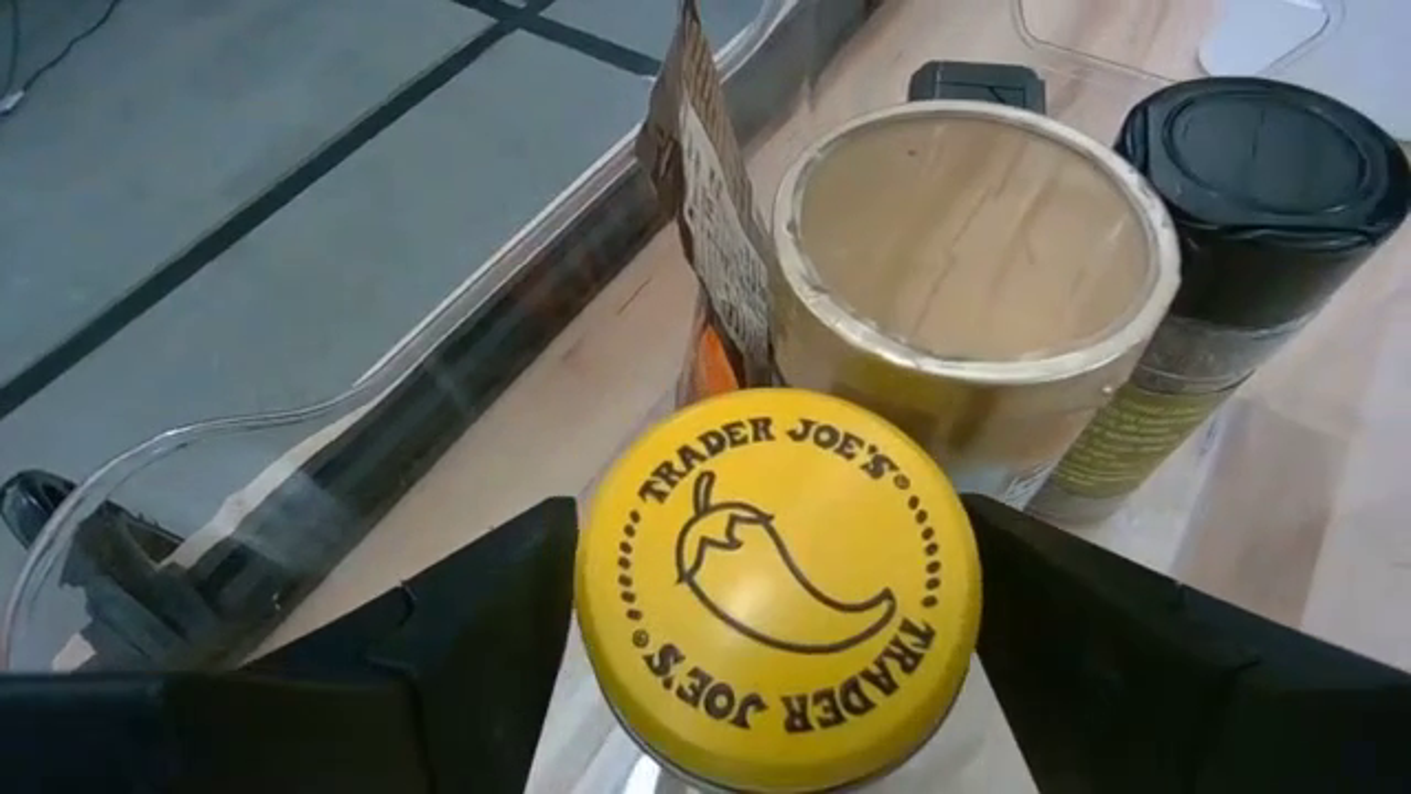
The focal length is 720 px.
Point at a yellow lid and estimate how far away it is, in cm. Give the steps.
Location: (777, 578)
Edge pixels: (574, 591), (982, 591)
Apparent size = 982 - 574 = 408 px
Physical size ≈ 4.6 cm
Depth = focal length · physical size / apparent size = 720 · 4.6 / 408 = 8.1 cm
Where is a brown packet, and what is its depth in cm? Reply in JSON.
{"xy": [711, 188], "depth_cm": 13.6}
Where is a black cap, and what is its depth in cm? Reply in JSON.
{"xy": [1264, 179], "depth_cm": 11.5}
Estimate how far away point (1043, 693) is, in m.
0.083
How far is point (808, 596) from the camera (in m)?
0.078
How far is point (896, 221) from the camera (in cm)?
11.3
